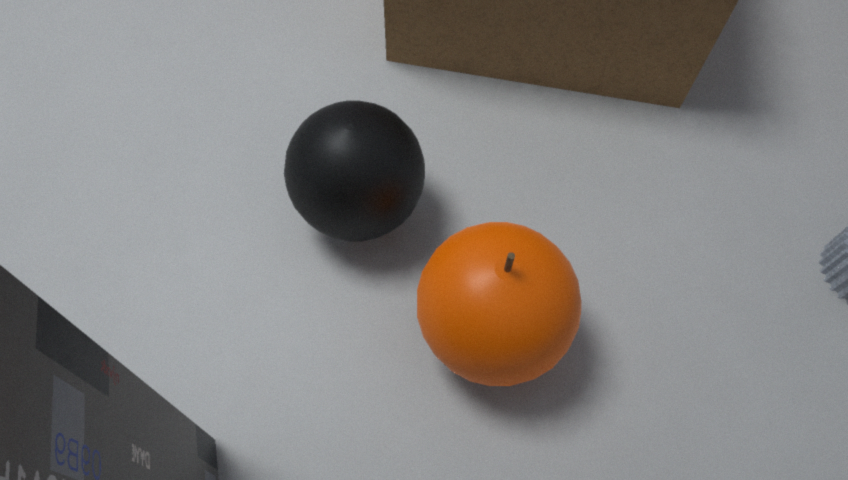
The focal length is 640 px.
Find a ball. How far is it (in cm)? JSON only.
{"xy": [354, 170], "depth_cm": 24.6}
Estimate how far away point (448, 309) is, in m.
0.22
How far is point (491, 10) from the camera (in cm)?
30.4
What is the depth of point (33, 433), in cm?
11.8
